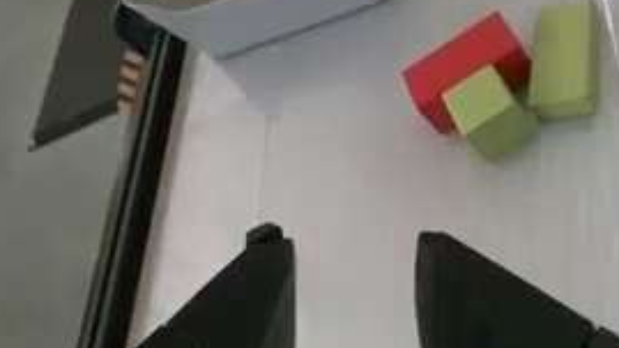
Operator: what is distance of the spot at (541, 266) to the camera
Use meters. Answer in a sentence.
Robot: Relative to the camera, the spot at (541, 266) sits at a depth of 0.3 metres.
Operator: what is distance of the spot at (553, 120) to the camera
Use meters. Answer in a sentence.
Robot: Relative to the camera, the spot at (553, 120) sits at a depth of 0.4 metres.
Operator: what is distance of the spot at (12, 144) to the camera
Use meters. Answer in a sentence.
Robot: Relative to the camera, the spot at (12, 144) sits at a depth of 2.7 metres.
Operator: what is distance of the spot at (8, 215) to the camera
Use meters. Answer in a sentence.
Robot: Relative to the camera, the spot at (8, 215) sits at a depth of 2.5 metres.
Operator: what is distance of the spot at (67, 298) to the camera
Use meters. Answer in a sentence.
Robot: Relative to the camera, the spot at (67, 298) sits at a depth of 2.1 metres.
